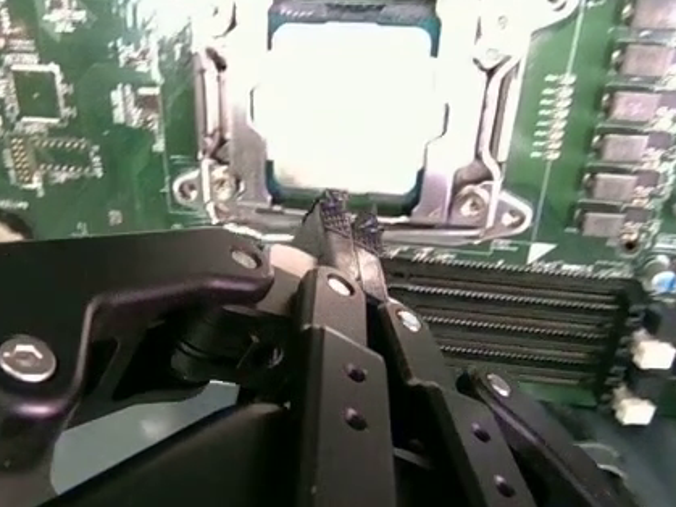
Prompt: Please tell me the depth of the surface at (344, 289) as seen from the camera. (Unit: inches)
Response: 4.7 in, roughly.

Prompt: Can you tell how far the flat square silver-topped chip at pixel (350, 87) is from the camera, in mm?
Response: Close to 164 mm.

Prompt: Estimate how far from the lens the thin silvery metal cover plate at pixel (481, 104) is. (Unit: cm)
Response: The thin silvery metal cover plate at pixel (481, 104) sits about 16.5 cm away.

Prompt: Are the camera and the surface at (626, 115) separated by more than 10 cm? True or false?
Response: True

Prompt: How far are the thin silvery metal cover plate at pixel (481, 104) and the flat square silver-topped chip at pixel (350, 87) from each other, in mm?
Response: Just about 33 mm.

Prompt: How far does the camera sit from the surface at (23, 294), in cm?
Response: Around 7.7 cm.

